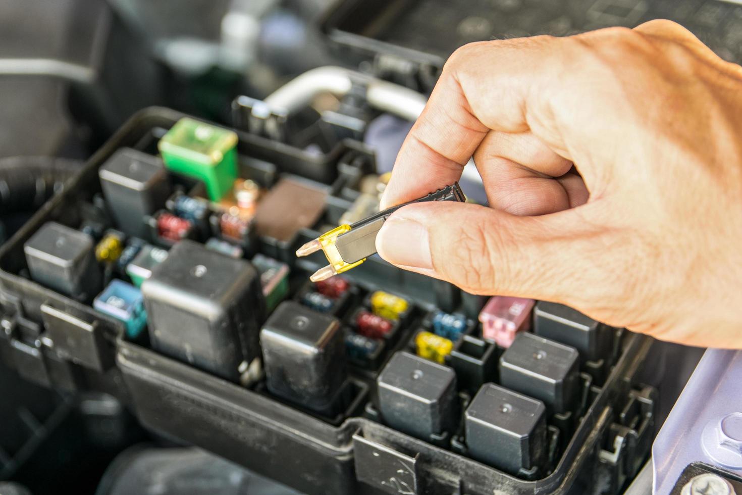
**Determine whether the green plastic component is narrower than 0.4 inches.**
no

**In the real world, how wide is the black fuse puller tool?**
0.4 inches

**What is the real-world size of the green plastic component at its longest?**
1.2 inches

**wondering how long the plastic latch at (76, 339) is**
1.2 inches

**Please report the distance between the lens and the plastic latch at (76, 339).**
19.0 inches

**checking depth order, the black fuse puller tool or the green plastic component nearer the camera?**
the black fuse puller tool

